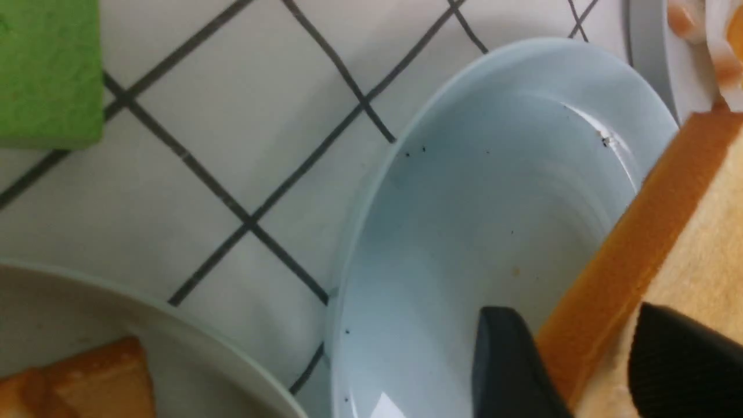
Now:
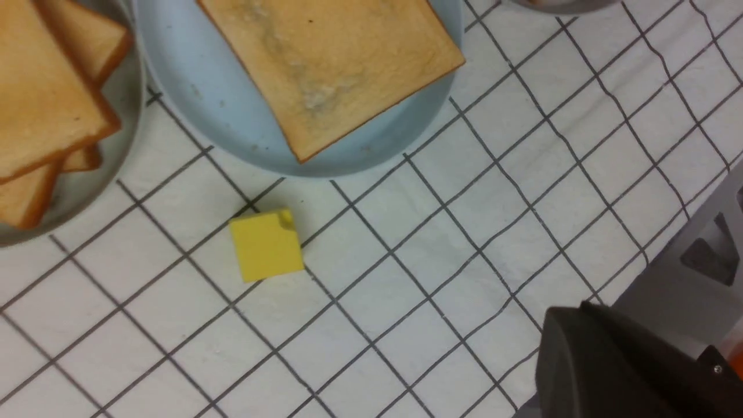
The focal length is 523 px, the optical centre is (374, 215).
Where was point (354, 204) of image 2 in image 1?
out of view
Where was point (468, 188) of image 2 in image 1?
out of view
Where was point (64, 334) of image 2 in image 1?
out of view
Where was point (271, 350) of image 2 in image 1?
out of view
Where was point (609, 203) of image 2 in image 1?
out of view
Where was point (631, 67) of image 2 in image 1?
out of view
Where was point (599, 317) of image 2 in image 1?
on the gripper
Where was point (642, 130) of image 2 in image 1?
out of view
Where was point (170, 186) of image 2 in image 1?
out of view
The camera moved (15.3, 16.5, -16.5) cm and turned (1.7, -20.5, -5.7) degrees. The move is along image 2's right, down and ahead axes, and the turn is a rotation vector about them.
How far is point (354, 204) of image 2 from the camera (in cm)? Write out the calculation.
Match in image 1: out of view, so can't triangulate
Depth ≈ 33.8 cm
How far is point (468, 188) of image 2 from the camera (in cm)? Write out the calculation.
Match in image 1: out of view, so can't triangulate
Depth ≈ 35.3 cm
